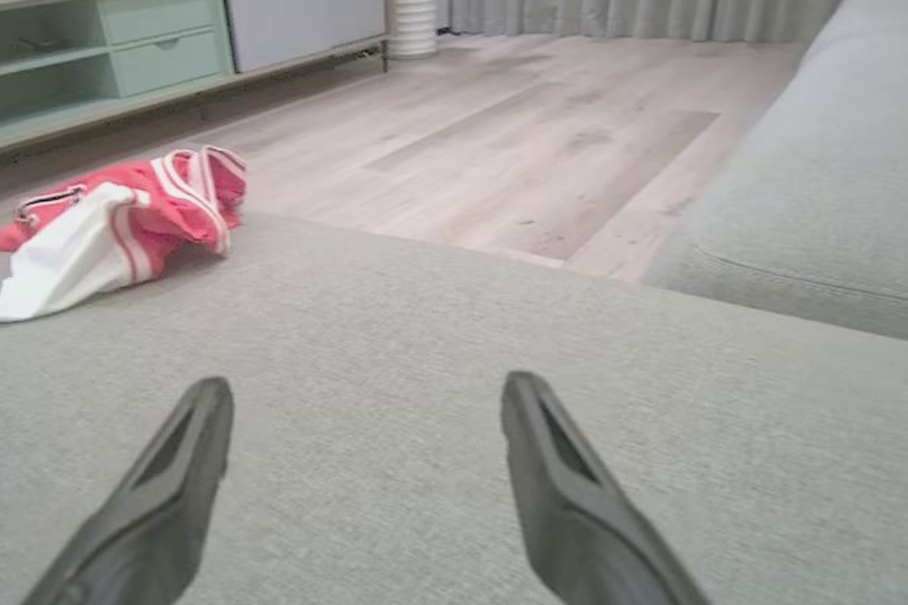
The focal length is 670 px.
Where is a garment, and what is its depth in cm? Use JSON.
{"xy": [117, 229], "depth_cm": 43.3}
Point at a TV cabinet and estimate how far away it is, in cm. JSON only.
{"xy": [99, 50], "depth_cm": 197.0}
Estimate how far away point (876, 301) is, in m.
0.450
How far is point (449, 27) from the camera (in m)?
3.919
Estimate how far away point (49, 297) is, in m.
0.417
